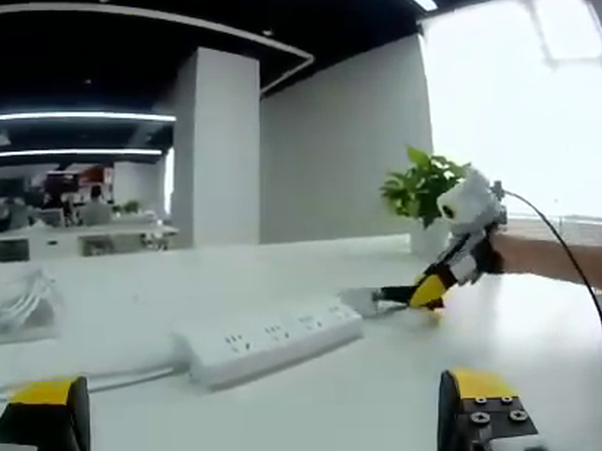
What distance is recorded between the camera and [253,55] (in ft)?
10.302

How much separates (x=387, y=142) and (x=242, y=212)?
1.552 meters

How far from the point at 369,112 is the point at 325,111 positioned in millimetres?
595

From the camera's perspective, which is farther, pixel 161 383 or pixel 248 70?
pixel 248 70

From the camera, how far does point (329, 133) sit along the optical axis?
3.159m

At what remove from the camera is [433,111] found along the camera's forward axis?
229.3cm

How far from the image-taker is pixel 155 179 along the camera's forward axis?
4532 millimetres

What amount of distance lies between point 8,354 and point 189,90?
3.127 metres

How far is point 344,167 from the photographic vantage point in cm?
303.4

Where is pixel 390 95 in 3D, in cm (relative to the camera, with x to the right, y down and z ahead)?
(83.6, -116.9, 257.7)

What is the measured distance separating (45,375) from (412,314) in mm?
461

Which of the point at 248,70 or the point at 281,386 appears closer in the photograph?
the point at 281,386

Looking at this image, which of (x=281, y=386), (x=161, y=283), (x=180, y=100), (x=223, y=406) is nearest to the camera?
(x=223, y=406)

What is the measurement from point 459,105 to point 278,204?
7.962 feet

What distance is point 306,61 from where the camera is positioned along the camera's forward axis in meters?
3.130

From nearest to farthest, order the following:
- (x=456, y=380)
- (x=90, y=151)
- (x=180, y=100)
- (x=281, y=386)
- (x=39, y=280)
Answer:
(x=456, y=380) → (x=281, y=386) → (x=39, y=280) → (x=180, y=100) → (x=90, y=151)

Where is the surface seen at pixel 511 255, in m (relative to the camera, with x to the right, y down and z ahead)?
(0.285, 0.038, 0.348)

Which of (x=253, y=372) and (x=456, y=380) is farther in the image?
(x=253, y=372)

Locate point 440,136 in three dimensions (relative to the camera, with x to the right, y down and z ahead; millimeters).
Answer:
(1142, -711, 2274)

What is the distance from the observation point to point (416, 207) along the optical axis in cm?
94.1

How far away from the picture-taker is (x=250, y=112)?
308.0 centimetres

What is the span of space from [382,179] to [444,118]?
78.8 centimetres

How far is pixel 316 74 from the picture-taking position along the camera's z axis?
3.245 m
